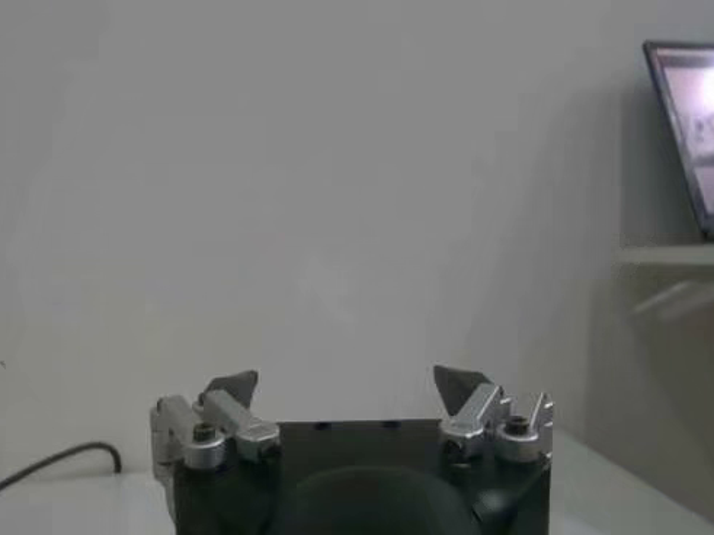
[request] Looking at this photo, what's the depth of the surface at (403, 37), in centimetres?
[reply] ~59.7 centimetres.
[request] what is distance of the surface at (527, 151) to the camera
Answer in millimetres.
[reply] ~655 millimetres.
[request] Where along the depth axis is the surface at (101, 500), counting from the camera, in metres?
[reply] ~0.442 metres.
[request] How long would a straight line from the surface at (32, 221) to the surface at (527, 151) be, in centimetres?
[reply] ~60.5 centimetres.
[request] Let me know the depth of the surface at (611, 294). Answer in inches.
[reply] ~27.6 inches.
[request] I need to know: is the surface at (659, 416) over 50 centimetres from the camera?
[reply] Yes.
